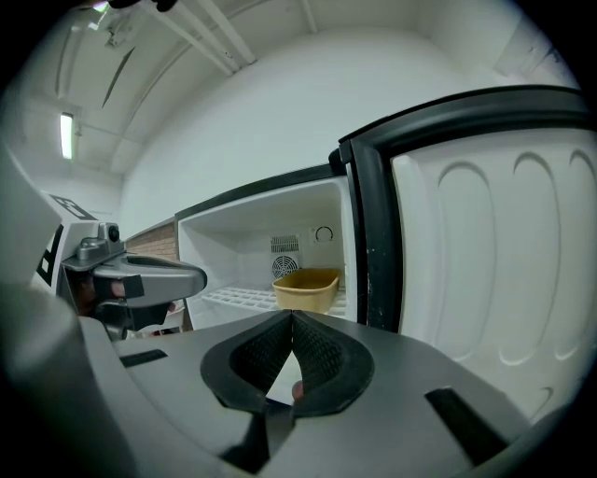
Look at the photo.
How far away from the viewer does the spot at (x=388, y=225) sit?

Estimated at 9.1 cm.

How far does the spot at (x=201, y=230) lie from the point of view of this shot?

I'd say 33.6 cm.

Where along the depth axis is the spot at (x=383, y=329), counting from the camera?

Its depth is about 9.3 cm.

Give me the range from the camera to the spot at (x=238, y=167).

Approximately 74.3 cm.

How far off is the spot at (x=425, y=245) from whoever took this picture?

About 7.5 cm from the camera.

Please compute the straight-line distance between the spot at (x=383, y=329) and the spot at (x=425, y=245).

roughly 7.3 cm

